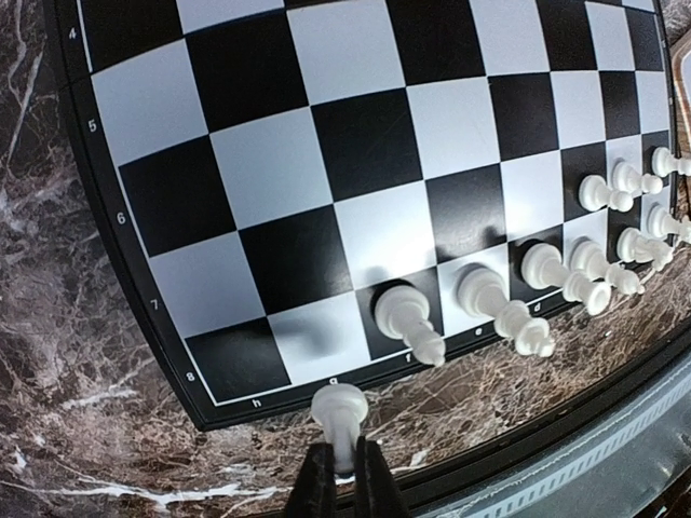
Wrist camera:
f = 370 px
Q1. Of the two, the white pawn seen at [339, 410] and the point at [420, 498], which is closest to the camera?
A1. the white pawn seen at [339, 410]

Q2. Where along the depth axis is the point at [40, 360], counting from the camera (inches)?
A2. 5.1 in

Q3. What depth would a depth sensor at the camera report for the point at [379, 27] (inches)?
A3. 3.9 in

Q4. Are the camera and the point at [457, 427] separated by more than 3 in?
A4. yes

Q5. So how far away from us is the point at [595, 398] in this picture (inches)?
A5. 8.5 in

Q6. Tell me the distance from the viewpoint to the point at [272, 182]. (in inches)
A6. 4.4 in

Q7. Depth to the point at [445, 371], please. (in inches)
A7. 6.7 in

